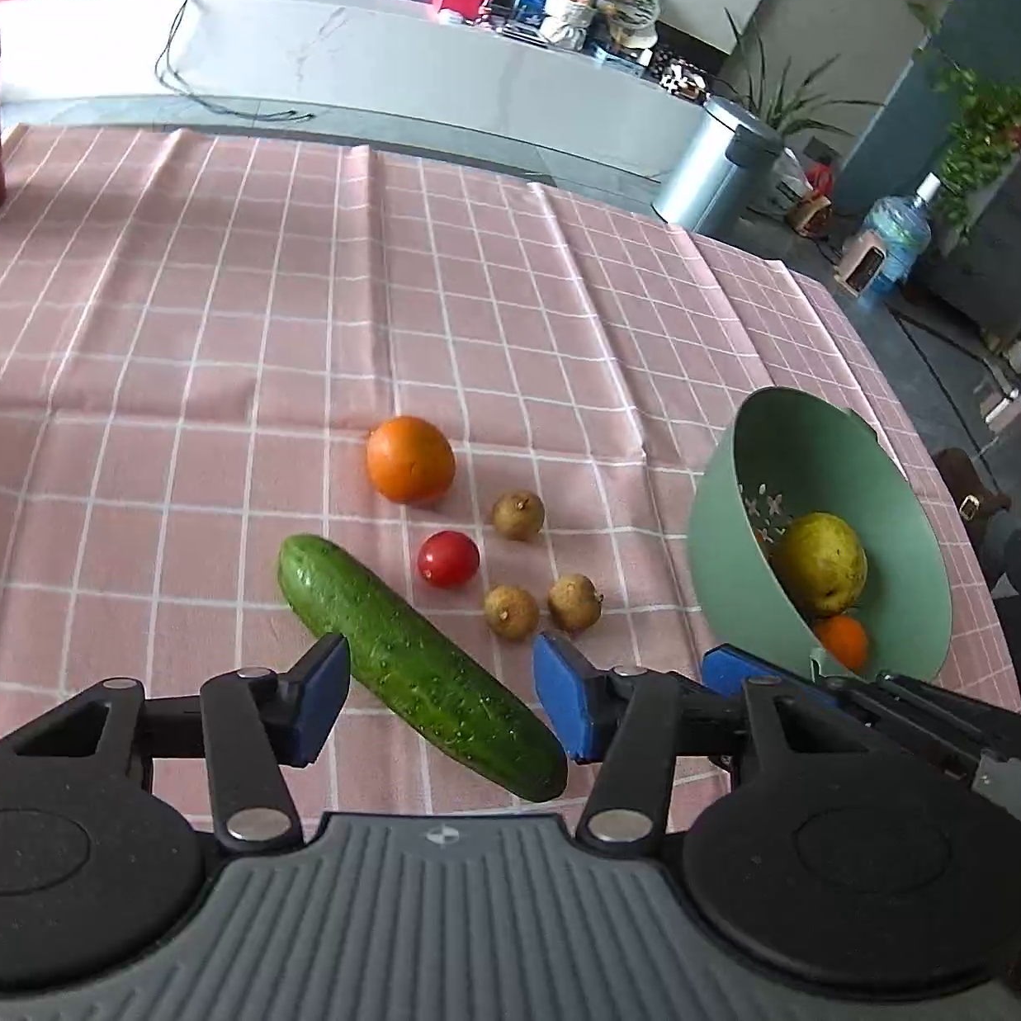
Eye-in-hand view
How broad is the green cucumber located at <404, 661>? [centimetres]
3.6 cm.

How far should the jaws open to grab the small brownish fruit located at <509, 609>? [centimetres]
2.4 cm.

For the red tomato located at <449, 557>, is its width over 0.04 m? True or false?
False.

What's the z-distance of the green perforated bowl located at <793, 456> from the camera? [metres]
0.365 m.

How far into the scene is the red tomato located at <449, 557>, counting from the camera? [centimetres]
27.4 cm.

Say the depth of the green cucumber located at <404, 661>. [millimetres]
229 mm.

